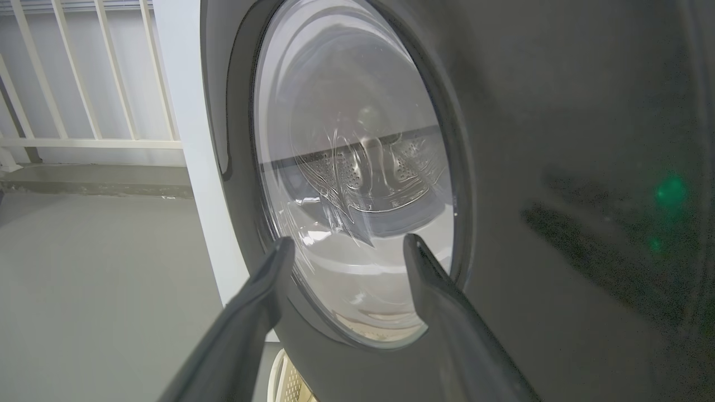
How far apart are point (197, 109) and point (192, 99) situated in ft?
0.05

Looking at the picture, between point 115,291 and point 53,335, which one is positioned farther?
point 115,291

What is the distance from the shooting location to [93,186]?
116.8 centimetres

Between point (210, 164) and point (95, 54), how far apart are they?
1133mm

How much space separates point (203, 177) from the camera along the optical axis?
0.42 meters

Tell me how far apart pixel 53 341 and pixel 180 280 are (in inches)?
10.96

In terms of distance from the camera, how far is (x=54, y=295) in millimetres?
682

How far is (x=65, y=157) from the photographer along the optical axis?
1283 millimetres

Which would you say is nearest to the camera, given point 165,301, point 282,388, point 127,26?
point 282,388

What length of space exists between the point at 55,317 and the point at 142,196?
67.8 centimetres

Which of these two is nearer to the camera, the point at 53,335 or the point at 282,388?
the point at 282,388

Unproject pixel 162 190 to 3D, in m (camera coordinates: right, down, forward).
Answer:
(-0.846, -0.024, 1.186)

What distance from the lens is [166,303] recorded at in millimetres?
685

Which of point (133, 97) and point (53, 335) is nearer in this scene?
point (53, 335)

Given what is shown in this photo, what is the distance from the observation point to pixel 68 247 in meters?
0.86

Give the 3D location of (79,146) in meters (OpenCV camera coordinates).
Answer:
(-1.226, -0.222, 1.169)

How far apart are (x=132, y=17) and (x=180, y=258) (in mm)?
912

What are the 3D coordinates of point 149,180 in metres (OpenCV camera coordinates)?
(-0.920, -0.070, 1.205)

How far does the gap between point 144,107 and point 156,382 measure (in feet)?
3.58

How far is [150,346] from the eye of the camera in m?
0.58

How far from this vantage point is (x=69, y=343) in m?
0.57

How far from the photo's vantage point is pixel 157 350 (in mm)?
570

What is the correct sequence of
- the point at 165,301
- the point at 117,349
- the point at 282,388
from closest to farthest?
the point at 282,388
the point at 117,349
the point at 165,301
